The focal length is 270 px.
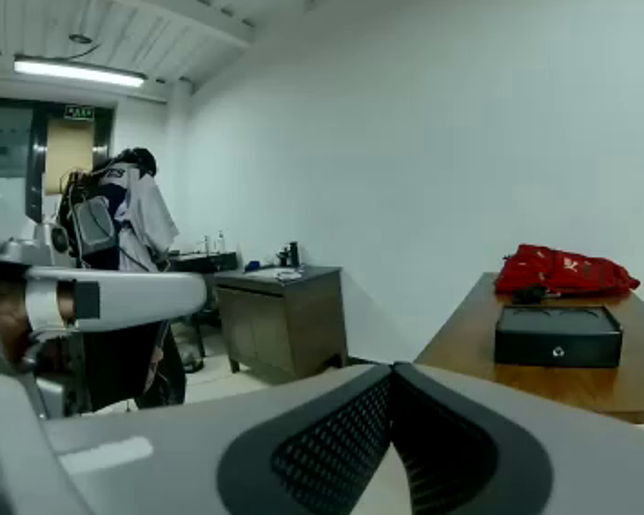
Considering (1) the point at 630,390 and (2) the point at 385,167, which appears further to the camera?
(2) the point at 385,167

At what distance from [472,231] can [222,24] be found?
2.613 m

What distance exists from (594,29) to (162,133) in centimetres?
437.4

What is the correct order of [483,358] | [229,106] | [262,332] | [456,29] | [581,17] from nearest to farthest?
1. [483,358]
2. [581,17]
3. [456,29]
4. [262,332]
5. [229,106]

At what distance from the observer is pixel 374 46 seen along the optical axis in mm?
1407

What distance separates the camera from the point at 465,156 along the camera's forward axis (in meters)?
1.163

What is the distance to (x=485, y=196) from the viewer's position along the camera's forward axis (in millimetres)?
1127

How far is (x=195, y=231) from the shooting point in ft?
10.587

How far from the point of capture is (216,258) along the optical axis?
97.27 inches

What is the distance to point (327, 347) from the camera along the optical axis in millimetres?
1724

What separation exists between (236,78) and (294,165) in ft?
4.399

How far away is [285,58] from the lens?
6.380 feet

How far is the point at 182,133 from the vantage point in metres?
3.198

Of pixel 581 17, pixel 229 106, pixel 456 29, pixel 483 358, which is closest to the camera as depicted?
pixel 483 358

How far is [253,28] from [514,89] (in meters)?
2.420

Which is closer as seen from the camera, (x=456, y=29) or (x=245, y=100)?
(x=456, y=29)

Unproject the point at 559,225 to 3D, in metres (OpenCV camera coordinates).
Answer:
(1.032, -0.128, 0.909)

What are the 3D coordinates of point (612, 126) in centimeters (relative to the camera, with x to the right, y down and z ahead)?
(120.3, -56.4, 66.9)

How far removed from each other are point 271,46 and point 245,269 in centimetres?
188.9

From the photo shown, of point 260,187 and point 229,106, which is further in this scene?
point 229,106

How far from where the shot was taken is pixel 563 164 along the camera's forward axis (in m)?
0.855

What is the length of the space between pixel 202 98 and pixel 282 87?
153.1 centimetres

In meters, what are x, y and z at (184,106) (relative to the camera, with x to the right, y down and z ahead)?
(-1.806, -1.818, 3.141)
